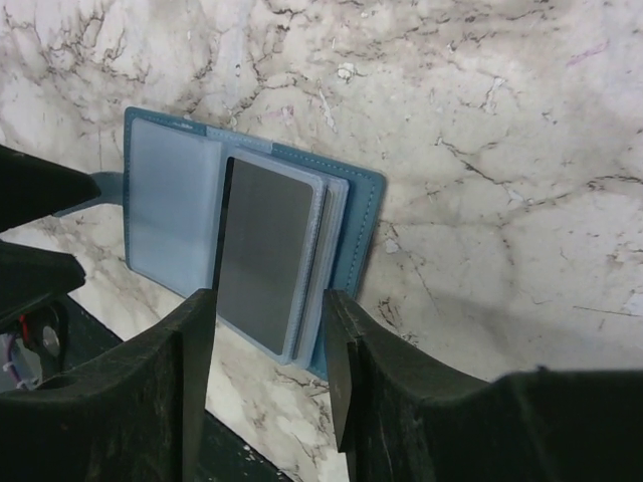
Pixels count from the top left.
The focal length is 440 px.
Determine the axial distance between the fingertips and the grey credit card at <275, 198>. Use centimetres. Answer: 5.9 cm
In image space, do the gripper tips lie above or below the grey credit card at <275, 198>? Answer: below
